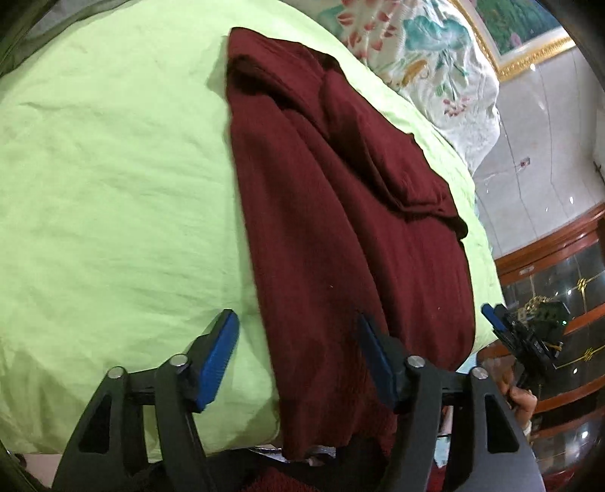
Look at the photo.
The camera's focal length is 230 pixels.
> Depth of the spot at x=264, y=374 from the viewer?
1. 56 cm 2. 12 cm 3. 26 cm
2
> Tell me which of the spot at x=214, y=359 and the spot at x=331, y=409 is more distant from the lens.
1. the spot at x=331, y=409 2. the spot at x=214, y=359
1
> What's the camera depth reading for the spot at x=387, y=230?
1. 118 cm 2. 24 cm 3. 70 cm 4. 41 cm
2
> Checking: how far is the spot at x=297, y=244 from my camera right now?
1. 15 cm 2. 23 cm
1
> What's the z-distance of the spot at x=213, y=340 from the camera?
1. 4 cm 2. 9 cm 3. 6 cm
2
> Is the spot at x=210, y=416 less than 20 cm out from the lens?
1. No 2. Yes
2
> Report the point-to-point distance between the spot at x=297, y=244 and the spot at x=331, y=409.
1. 6 cm 2. 11 cm
2
